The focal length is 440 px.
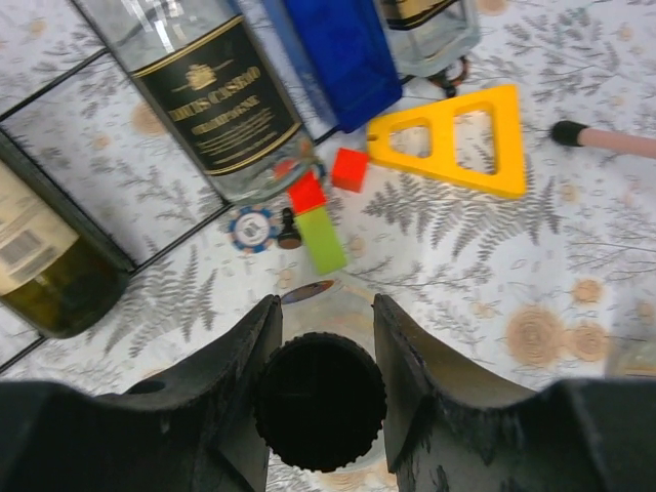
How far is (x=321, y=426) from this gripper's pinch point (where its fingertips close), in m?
0.05

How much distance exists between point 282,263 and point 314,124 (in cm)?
12.4

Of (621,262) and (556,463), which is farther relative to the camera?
(621,262)

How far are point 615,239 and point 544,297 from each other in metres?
0.08

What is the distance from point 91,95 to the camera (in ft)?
1.32

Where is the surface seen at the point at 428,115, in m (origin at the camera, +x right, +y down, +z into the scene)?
(0.083, -0.107, 0.365)

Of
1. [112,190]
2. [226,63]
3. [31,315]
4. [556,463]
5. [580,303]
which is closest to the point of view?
[556,463]

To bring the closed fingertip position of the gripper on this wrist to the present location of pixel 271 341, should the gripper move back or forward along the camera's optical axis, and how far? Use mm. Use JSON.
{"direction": "back", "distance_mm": 29}

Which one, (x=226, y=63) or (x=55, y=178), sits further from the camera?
(x=55, y=178)

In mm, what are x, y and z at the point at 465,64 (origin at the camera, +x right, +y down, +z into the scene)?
(121, -160, 388)

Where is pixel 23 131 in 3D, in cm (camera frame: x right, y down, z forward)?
(-27.5, -10.3, 39.8)

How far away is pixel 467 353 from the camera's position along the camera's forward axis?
0.34 m

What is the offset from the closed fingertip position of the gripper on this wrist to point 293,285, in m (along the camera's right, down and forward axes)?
(-0.027, 0.011, 0.205)

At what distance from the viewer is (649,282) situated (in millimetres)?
340

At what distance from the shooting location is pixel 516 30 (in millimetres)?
396

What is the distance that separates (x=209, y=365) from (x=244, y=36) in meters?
0.24

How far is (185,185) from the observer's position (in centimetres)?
37.8

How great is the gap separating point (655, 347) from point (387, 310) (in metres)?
0.31

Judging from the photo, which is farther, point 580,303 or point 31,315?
point 580,303

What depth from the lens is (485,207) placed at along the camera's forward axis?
1.183 feet

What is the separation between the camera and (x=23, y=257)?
0.27 metres

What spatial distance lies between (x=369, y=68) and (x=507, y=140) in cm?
12.6

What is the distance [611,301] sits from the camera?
0.34 meters

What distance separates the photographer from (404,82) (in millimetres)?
373

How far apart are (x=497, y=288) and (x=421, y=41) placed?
19.9cm

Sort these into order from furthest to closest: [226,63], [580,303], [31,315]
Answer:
[580,303]
[31,315]
[226,63]

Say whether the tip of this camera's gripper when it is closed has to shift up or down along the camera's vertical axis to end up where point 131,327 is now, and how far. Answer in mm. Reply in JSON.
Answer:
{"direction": "down", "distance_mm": 45}
